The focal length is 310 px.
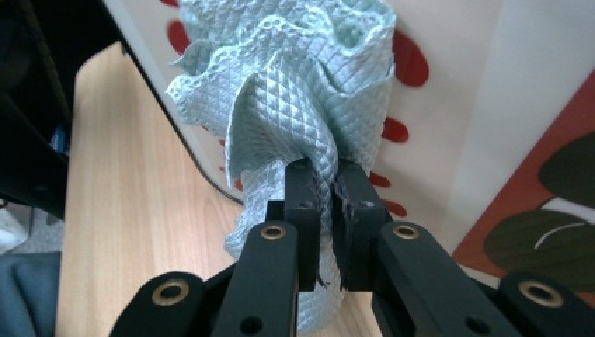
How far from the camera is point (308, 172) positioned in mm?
90

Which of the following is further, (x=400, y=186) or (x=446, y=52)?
(x=400, y=186)

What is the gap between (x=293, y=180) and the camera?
0.282 feet

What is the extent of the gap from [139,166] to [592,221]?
267 mm

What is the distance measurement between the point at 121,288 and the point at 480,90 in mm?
226

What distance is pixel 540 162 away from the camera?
0.252 feet

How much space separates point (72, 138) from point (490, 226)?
352 mm

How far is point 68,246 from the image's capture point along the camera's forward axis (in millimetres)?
233

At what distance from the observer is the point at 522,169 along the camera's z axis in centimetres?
8.0

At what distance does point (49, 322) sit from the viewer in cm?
20.9

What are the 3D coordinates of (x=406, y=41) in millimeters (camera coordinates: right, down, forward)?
(26, -30, 72)

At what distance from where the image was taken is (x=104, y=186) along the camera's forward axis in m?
0.252

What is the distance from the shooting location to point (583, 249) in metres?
0.089

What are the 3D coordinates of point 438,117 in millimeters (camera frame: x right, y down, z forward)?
(38, -14, 82)

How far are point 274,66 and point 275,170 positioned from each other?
0.117 feet

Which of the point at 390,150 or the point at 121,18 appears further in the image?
the point at 121,18

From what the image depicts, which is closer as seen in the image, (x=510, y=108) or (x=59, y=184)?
(x=510, y=108)
